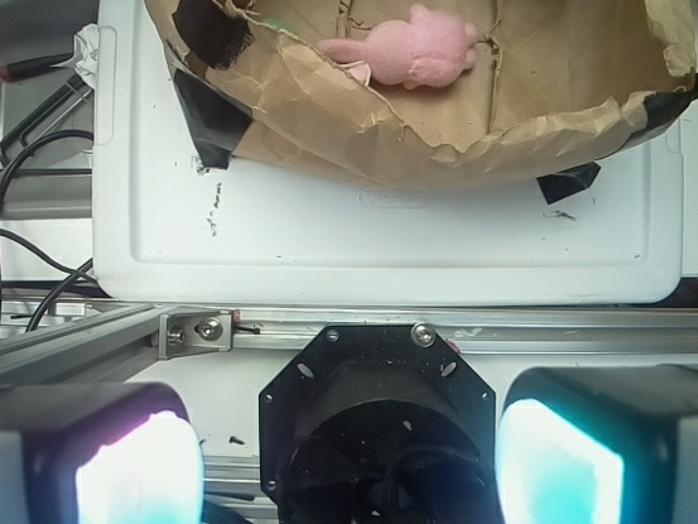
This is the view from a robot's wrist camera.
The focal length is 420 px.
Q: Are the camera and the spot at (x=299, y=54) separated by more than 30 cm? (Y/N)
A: N
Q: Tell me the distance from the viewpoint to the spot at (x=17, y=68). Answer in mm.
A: Approx. 338 mm
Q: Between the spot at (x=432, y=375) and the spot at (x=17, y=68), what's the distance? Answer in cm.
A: Approx. 43.5 cm
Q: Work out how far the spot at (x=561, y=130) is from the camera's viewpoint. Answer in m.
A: Approx. 0.159 m
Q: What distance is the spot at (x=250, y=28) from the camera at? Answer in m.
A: Approx. 0.146 m
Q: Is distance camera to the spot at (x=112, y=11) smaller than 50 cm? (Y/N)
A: Y
